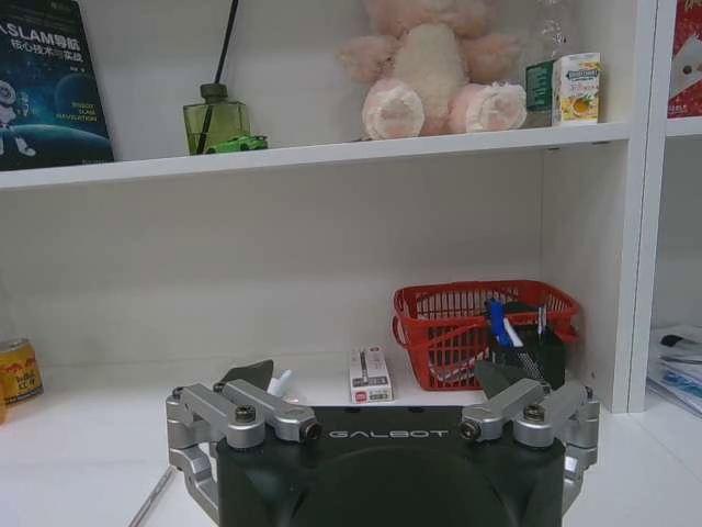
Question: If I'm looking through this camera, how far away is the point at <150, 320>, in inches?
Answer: 30.8 inches.

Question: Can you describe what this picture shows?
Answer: A dark robot gripper with silver linkages faces white shelves holding a red basket, a small box, a can, a book, a plush toy and bottles.

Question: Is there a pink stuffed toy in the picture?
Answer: Yes, there is.

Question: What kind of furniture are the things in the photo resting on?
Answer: A white shelving unit

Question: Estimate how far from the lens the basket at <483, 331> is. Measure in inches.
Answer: 22.5 inches.

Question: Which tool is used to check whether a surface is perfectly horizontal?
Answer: A spirit level

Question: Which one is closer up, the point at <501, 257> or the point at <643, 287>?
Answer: The point at <643, 287>.

